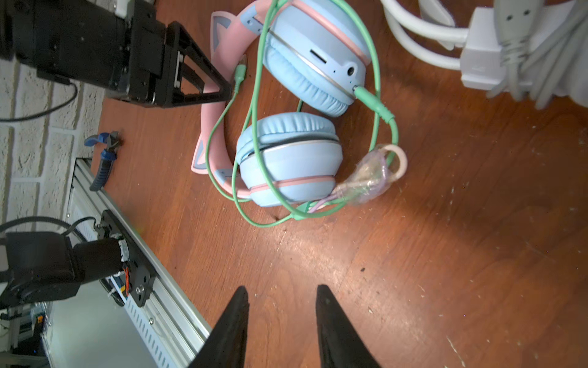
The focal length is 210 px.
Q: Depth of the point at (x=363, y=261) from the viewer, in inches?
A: 7.1 inches
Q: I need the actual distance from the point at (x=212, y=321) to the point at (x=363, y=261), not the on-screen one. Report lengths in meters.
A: 0.218 meters
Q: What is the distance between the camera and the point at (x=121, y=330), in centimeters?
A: 39.5 centimeters
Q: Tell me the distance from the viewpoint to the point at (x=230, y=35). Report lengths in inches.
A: 8.4 inches
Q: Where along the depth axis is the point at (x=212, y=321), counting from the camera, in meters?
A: 0.274 meters
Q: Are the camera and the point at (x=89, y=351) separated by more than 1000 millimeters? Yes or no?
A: no
